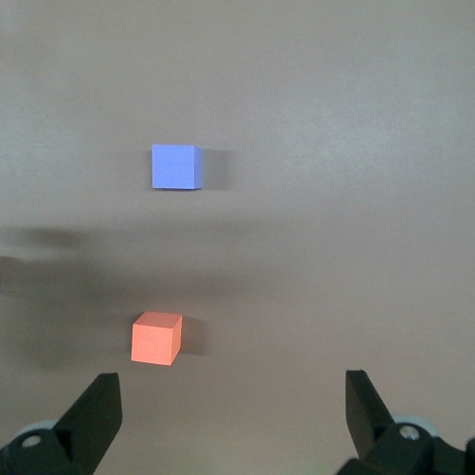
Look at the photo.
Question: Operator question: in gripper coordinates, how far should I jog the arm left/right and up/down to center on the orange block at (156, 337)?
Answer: Aligning the claw with the orange block at (156, 337) in the gripper's frame takes 5.5 inches to the left and 5.4 inches down.

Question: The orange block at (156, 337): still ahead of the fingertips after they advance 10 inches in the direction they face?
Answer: yes

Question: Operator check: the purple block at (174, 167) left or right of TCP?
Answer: I'm going with left.

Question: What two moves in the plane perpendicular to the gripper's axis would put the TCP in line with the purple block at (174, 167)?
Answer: To center the purple block at (174, 167) on the tool axis, the gripper moves 4.0 inches to the left and 4.5 inches up.

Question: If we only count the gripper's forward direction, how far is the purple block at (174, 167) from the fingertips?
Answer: Around 15.1 inches forward.

